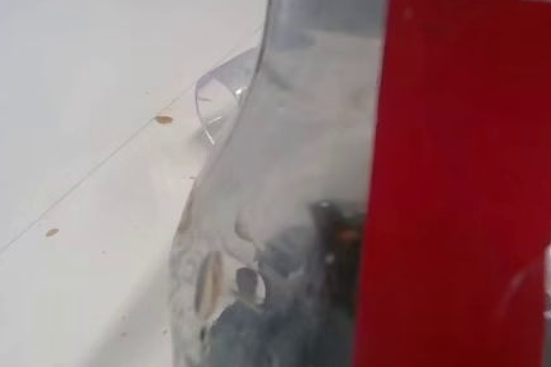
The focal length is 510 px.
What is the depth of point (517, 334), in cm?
7.0
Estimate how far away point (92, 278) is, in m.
0.26
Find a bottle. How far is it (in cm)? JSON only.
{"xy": [464, 326], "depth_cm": 6.9}
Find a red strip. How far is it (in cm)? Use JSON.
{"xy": [486, 70], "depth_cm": 6.4}
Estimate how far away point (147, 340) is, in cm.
23.4
